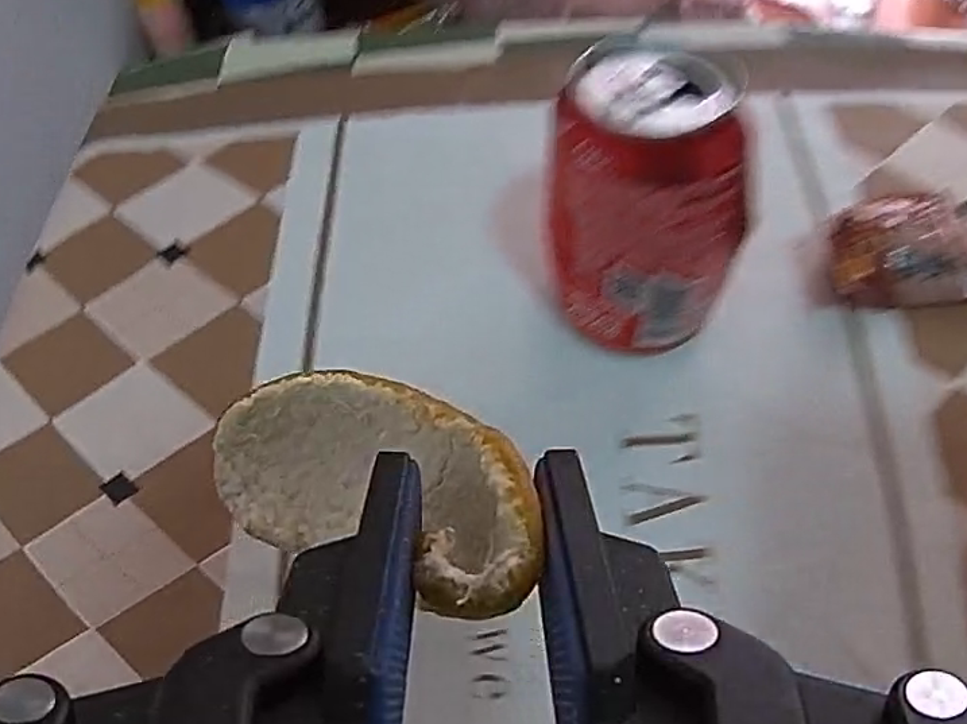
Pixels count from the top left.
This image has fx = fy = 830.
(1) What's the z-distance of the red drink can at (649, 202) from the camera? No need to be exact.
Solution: Depth: 27 cm.
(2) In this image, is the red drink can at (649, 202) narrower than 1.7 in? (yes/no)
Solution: no
